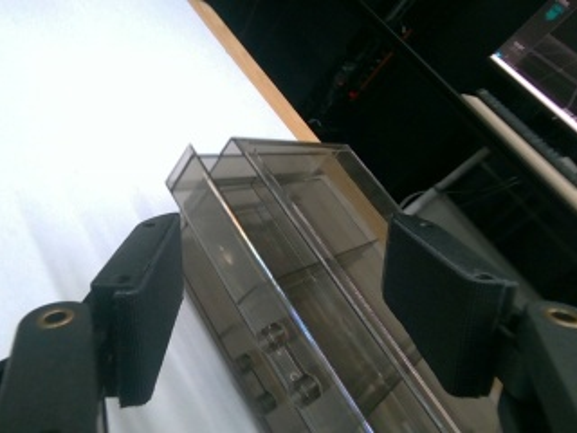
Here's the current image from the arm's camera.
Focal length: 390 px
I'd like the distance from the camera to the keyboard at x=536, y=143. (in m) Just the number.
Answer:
1.344
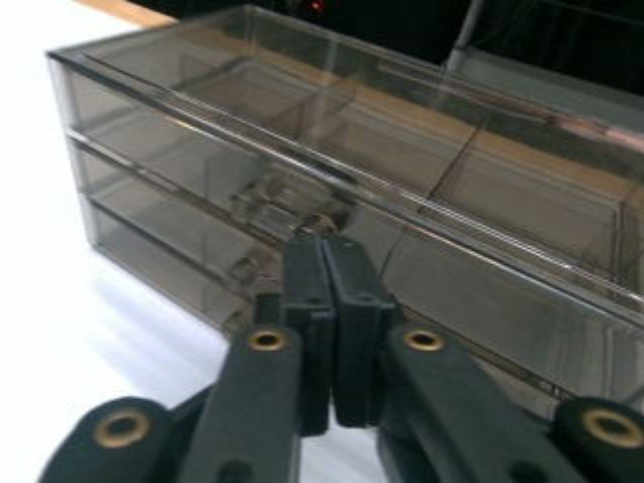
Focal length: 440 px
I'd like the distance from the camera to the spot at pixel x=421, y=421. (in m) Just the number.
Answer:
0.057
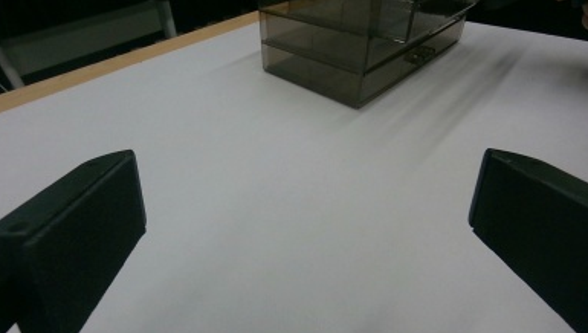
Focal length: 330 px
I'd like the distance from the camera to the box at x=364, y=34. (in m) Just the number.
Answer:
0.278
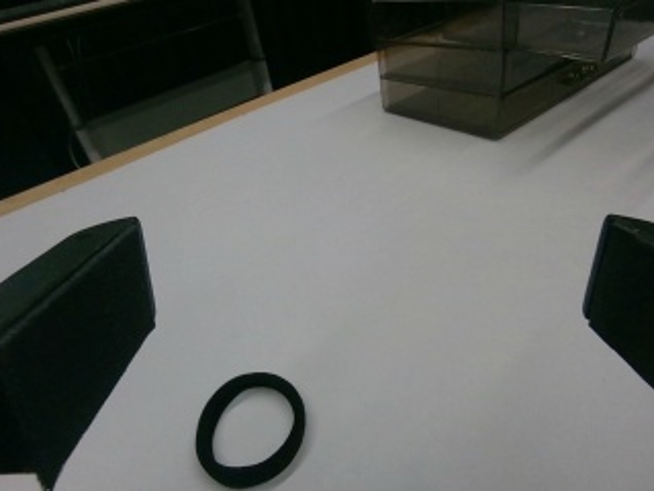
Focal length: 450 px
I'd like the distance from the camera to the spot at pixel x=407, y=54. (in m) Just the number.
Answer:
0.383
